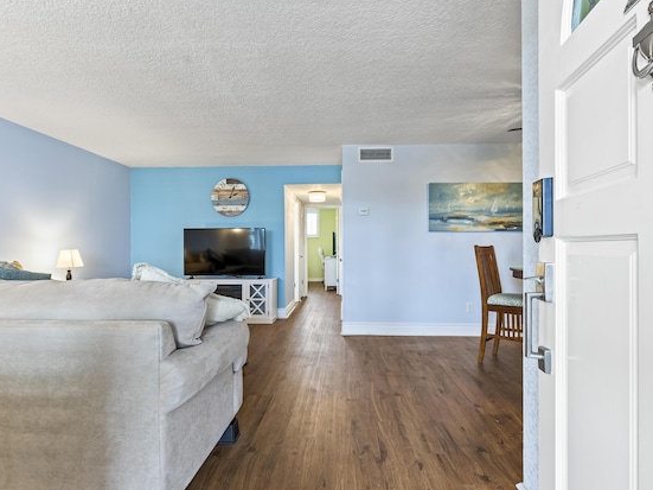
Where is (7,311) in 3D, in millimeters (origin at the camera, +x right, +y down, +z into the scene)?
(-1213, 253, 1384)

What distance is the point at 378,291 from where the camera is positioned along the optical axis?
14.2 feet

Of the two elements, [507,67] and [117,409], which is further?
[507,67]

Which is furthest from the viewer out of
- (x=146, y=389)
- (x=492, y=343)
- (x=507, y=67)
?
(x=492, y=343)

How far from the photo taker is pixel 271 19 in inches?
76.7

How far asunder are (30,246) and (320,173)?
11.5 feet

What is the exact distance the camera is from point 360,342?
3986 mm

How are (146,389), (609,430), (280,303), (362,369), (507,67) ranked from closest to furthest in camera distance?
(609,430) < (146,389) < (507,67) < (362,369) < (280,303)

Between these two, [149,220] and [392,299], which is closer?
[392,299]

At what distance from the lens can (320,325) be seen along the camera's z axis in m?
4.87

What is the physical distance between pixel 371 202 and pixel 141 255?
360 centimetres

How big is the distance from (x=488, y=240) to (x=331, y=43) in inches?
120

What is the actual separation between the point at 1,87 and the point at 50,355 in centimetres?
260

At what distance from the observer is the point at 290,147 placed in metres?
4.35

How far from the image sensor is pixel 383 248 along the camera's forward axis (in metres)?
4.34

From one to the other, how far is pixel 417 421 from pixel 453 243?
258 centimetres

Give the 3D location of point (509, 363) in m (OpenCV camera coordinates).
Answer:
(1.66, 1.08, 3.22)

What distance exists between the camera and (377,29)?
2.03 metres

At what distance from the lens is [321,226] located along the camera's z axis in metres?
10.2

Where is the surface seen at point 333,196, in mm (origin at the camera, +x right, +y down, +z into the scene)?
(140, -923, 6810)

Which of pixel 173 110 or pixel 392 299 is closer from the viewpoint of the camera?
pixel 173 110

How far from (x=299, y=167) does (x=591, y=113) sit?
190 inches

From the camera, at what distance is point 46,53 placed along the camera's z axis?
227 centimetres
